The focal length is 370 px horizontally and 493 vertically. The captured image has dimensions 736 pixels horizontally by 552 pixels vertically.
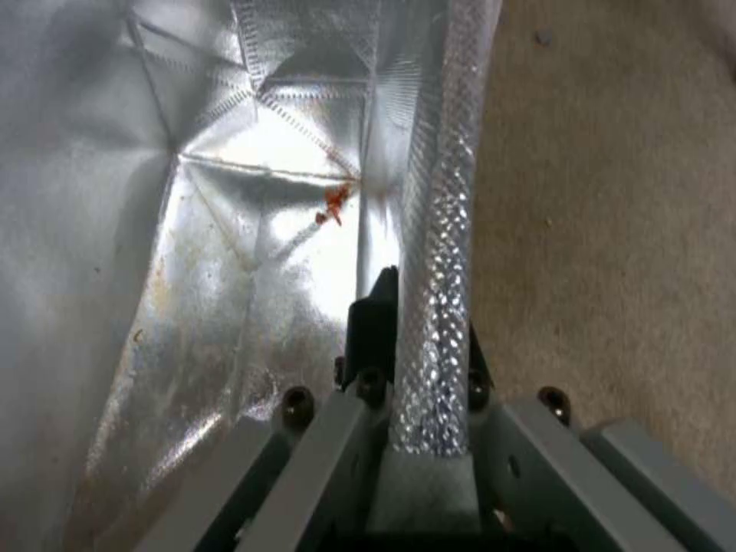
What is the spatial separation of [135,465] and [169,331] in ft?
0.26

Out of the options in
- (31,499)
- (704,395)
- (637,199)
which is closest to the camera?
(31,499)

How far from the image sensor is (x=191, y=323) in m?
0.31

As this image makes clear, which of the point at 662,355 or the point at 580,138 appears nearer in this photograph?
the point at 662,355

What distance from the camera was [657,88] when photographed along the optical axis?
459 millimetres

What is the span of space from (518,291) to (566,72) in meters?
0.26

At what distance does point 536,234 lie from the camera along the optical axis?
1.179 ft

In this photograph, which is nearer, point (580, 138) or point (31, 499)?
point (31, 499)

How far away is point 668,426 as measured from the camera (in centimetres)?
30.2

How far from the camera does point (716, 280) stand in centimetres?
35.8

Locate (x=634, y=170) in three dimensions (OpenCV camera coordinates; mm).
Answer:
(290, -89, 403)

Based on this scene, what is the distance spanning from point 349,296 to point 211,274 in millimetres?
121

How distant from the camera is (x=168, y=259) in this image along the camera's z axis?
0.33 m

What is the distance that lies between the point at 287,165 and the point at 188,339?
147mm

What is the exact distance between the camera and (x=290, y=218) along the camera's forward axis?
1.144 ft

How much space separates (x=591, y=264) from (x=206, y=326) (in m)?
0.35

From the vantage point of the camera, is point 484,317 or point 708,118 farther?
point 708,118

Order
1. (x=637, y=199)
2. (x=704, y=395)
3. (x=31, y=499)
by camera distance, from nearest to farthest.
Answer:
(x=31, y=499), (x=704, y=395), (x=637, y=199)

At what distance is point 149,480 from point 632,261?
0.44 meters

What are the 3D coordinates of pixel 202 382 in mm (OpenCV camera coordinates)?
(-134, 62, 296)

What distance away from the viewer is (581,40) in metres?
0.48

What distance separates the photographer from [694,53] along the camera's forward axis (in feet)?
1.62

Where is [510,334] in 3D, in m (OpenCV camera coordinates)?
(0.122, 0.036, 0.320)
